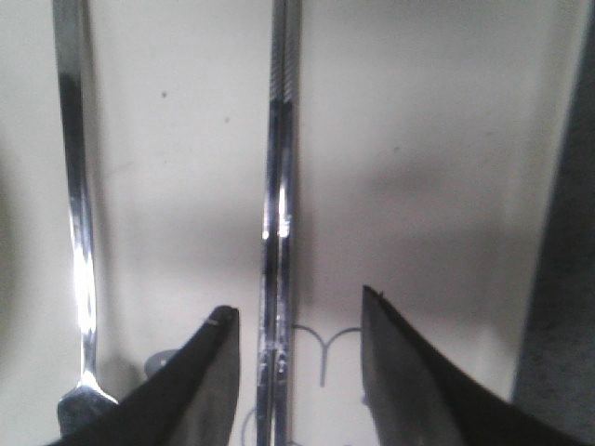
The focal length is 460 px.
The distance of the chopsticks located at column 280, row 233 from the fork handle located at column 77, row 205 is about 0.07 m.
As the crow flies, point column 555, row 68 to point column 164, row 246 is 0.14 m.
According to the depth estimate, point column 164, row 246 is 0.16 m from the camera.
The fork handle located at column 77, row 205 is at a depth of 0.16 m.
